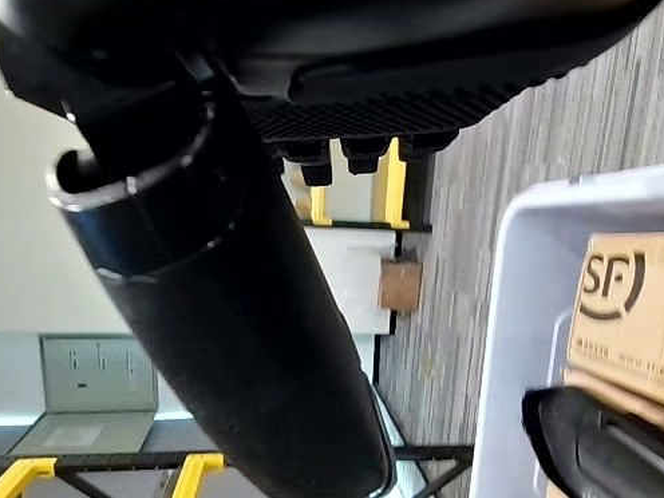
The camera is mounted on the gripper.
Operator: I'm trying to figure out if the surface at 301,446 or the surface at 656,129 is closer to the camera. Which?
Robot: The surface at 301,446
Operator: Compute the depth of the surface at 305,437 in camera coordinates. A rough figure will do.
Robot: 3 inches
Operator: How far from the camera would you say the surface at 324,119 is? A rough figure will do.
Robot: 3 inches
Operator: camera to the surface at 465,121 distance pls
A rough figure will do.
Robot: 3 inches
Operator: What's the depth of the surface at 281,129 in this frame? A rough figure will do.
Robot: 3 inches
